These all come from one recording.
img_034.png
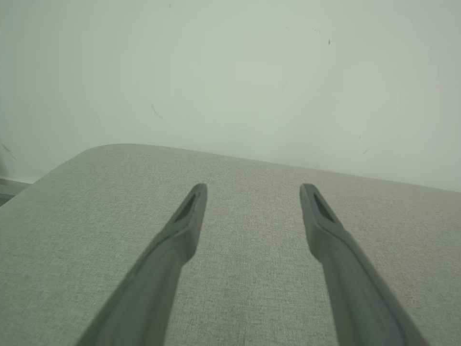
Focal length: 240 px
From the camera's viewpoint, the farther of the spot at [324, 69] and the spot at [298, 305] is the spot at [324, 69].
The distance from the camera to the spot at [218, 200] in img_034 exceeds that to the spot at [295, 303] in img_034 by 11.0 cm.
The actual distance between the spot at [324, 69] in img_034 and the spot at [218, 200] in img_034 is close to 40.1 cm.
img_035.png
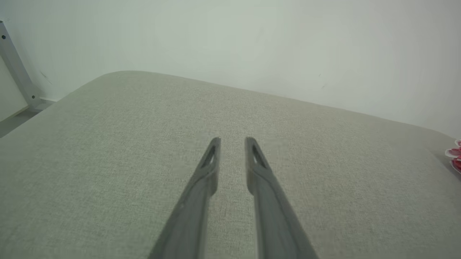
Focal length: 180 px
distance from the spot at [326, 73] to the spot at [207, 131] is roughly 49.3 cm
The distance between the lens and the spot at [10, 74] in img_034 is 59.9 cm.
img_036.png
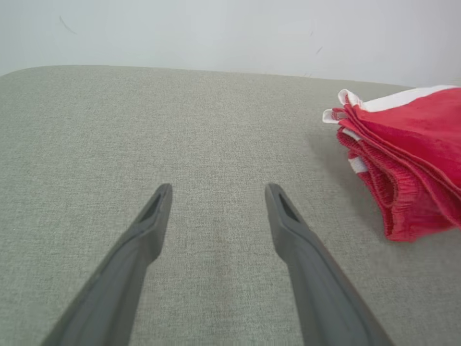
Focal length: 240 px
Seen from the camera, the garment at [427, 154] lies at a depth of 17.8 cm.
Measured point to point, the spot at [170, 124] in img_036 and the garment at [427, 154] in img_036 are 22.8 cm apart.
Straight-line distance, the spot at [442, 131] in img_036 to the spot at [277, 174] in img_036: 13.4 cm.
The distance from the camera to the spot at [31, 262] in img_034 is 23.3 cm.
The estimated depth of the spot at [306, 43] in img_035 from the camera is 51.5 cm.
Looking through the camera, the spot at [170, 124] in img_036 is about 25.2 cm away.
